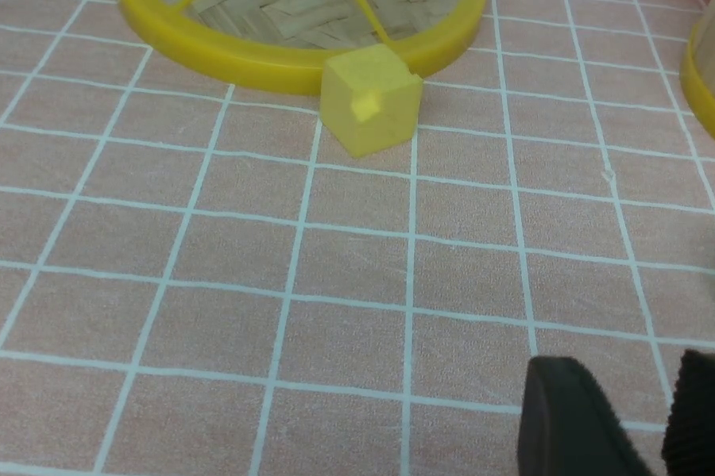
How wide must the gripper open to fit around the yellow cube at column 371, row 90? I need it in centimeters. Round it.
Around 6 centimeters
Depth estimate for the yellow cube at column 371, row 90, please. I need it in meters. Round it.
Around 0.35 meters
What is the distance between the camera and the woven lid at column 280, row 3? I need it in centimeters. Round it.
Around 42 centimeters
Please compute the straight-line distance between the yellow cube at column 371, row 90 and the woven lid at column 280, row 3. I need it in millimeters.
Around 111 millimeters
